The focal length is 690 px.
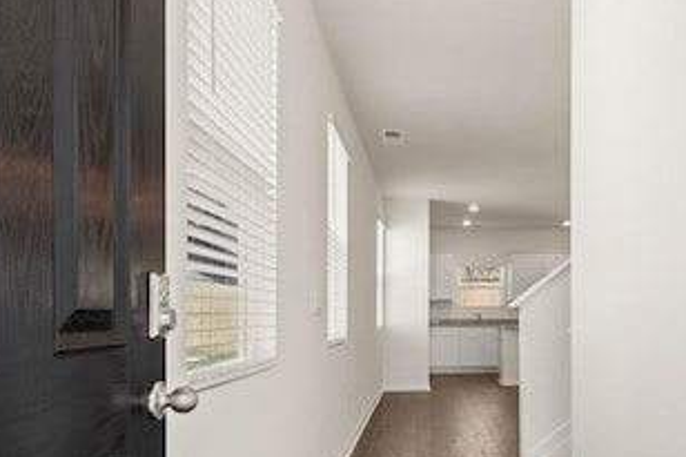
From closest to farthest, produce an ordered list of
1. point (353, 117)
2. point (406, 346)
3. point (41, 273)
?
point (41, 273), point (353, 117), point (406, 346)

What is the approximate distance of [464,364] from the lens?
11.2m

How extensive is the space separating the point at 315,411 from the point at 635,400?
2.00 m

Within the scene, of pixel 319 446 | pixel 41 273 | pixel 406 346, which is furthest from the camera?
pixel 406 346

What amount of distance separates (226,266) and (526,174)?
5778 mm

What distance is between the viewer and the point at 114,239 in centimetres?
99

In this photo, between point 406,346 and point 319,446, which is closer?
point 319,446

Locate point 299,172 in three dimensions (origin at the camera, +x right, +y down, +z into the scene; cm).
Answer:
(-18, -23, 319)

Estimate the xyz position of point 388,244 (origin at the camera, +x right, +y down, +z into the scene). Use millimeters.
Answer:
(617, 219, 8966)

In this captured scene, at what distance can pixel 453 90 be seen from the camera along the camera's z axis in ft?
15.8

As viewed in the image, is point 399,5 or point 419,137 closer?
point 399,5

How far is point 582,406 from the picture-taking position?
244 centimetres

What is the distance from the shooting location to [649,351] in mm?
1715

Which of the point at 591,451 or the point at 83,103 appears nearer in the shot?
the point at 83,103

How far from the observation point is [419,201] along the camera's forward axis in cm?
895

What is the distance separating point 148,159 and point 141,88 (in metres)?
0.10

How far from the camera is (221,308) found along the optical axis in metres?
2.04

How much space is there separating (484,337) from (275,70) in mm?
9101

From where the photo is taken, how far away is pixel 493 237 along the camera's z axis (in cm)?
1176

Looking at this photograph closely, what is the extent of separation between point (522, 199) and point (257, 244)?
22.6ft

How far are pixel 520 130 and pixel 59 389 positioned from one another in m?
5.31

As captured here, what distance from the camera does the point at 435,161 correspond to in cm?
692

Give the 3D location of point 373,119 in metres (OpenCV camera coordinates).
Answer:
(0.26, -0.83, 5.57)
